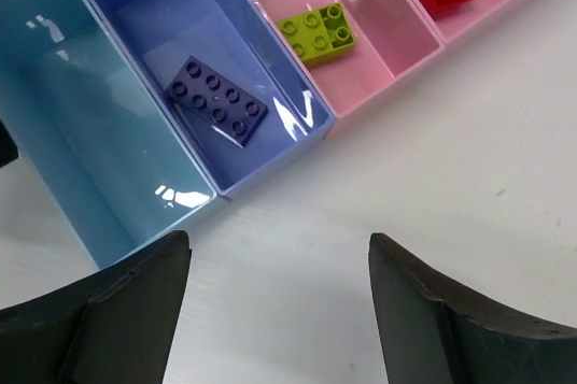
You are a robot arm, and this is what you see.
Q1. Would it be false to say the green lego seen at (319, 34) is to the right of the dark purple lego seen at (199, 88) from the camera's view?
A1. no

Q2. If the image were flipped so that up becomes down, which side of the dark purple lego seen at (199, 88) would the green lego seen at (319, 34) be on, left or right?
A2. right

